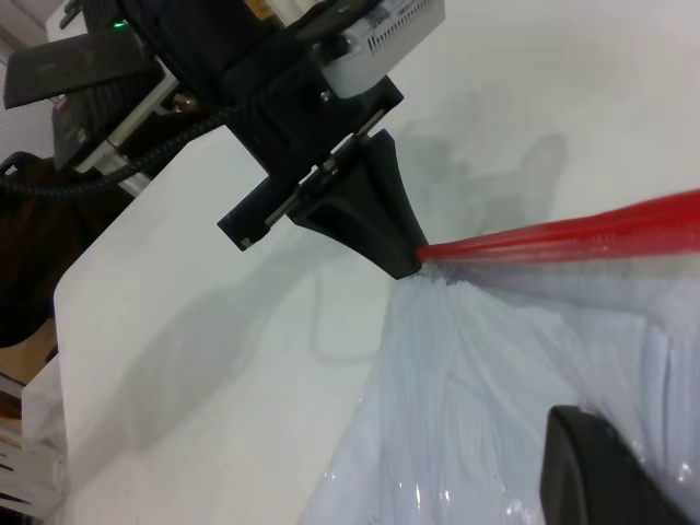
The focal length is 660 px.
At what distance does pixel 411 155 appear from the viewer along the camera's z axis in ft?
1.594

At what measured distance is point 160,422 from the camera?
506 mm

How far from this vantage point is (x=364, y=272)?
451 mm

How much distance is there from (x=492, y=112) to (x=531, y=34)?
6.8 cm

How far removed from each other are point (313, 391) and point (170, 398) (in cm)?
14.8

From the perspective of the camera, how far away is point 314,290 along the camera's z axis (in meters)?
0.475

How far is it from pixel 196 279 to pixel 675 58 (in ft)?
1.300

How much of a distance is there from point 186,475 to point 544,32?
393 mm

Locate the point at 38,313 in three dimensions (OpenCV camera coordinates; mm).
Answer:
(-860, 128, 1891)

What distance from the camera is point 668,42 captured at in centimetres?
39.3

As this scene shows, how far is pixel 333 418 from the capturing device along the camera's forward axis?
40.2 cm

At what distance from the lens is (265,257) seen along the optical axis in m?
0.533

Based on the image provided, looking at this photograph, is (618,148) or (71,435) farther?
(71,435)

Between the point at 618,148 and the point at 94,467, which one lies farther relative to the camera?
the point at 94,467

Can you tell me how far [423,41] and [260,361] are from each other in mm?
294

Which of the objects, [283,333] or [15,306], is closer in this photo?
[283,333]

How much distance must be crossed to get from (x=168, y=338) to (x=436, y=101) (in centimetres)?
29.0

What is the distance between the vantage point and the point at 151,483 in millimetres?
475

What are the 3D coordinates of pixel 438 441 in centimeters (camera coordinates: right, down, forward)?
(4.9, 9.0, 34.6)

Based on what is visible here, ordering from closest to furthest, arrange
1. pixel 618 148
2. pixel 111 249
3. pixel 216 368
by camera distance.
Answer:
1. pixel 618 148
2. pixel 216 368
3. pixel 111 249

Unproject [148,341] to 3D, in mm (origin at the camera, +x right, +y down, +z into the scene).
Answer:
(-169, 64, 577)

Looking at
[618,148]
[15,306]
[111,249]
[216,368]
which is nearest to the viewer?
[618,148]

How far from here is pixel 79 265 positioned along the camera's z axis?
75.0 cm
